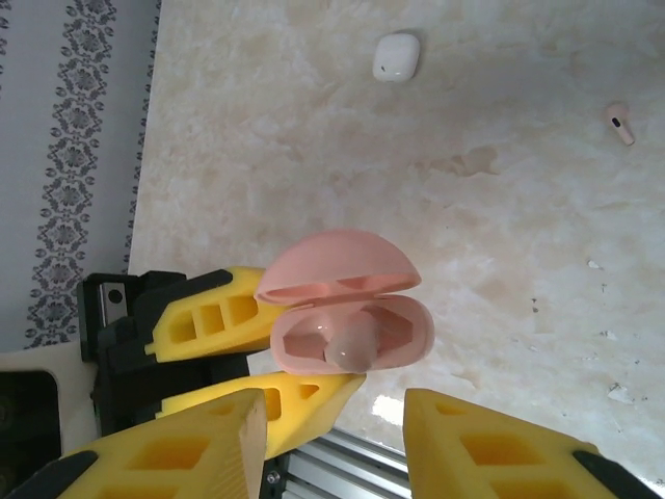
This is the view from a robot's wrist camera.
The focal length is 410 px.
1. For a person standing opposite the camera and facing it, which side of the pale pink earbud at (617, 111) is the lid on from their point of view, right or left?
Right
2. Flicking between left and right images of a stereo camera here, which would appear to jump less: the lid or the pale pink earbud at (617, 111)?
The pale pink earbud
3. Would it be a mistake to say the lid is farther from the camera than the pale pink earbud at (617, 111)?
Yes
4. Suppose the lid is moved to where the pale pink earbud at (617, 111) now sits. Which way does it go in the image, left or right?
Right
